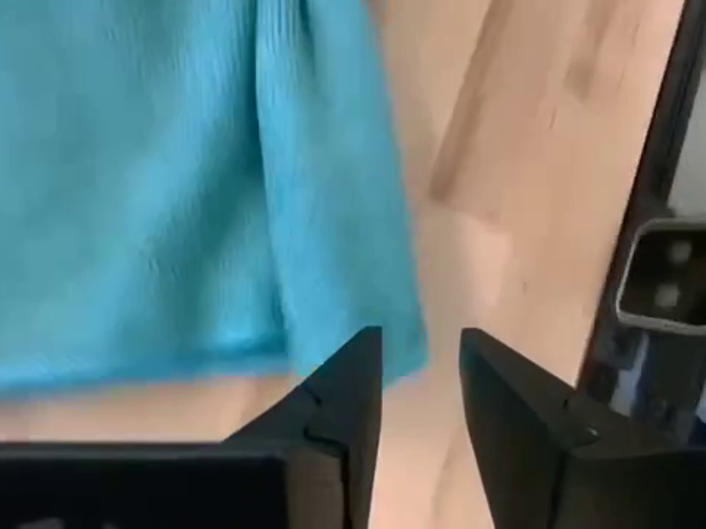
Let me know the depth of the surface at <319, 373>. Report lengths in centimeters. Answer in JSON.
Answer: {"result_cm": 8.0}
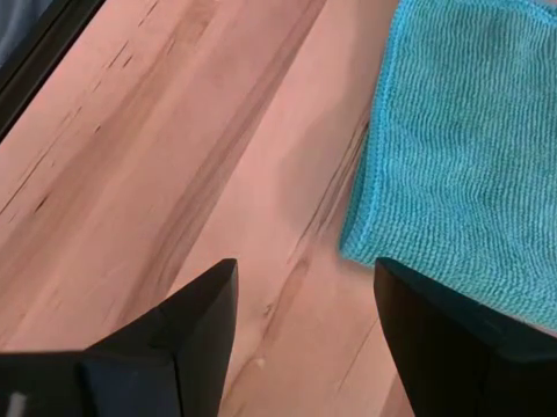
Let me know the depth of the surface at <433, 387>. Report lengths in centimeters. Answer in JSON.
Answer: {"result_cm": 7.5}
